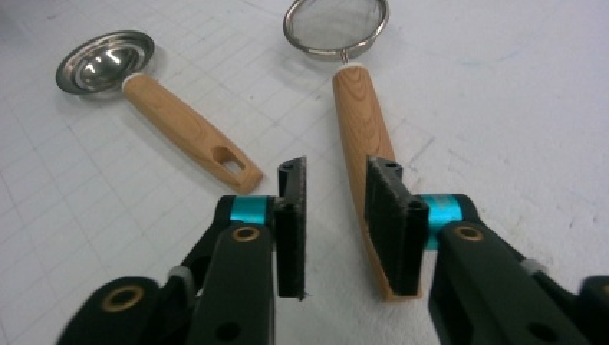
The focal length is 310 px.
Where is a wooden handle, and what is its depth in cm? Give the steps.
Position in the image: (184, 127)
Edge pixels: (179, 147), (203, 118)
Size in pixels = √((203 − 179)² + (147 − 118)²) = 38 px
Real size ≈ 2.2 cm
Distance = focal length × real size ÷ size in pixels = 310 × 2.2 ÷ 38 = 17.9 cm
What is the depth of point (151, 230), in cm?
16.1
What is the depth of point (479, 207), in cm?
14.2
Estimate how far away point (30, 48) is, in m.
0.287
